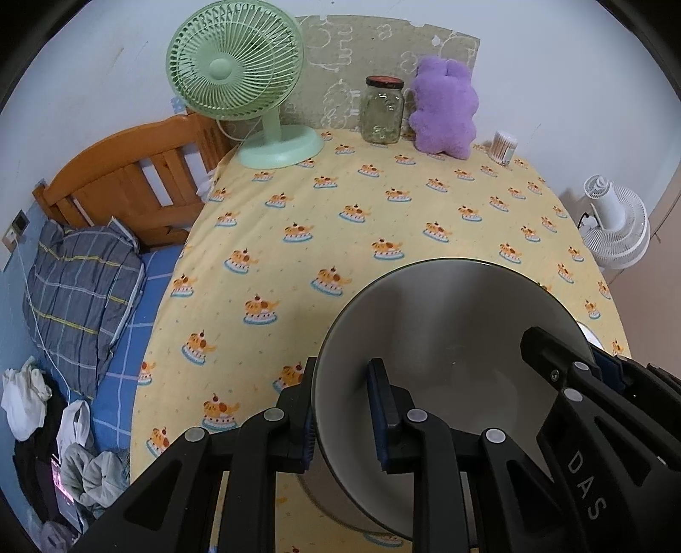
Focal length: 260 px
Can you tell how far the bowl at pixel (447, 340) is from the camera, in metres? I'd estimate 0.137 metres.
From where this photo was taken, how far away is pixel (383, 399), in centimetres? Depth: 8.6 centimetres.
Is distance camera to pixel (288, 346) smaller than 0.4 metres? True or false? true
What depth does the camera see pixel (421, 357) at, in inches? Roughly 5.4 inches.
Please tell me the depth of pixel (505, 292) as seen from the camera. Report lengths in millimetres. I'd estimate 117 millimetres.
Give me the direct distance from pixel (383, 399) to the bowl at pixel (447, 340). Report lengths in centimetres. Approximately 6.9 centimetres.
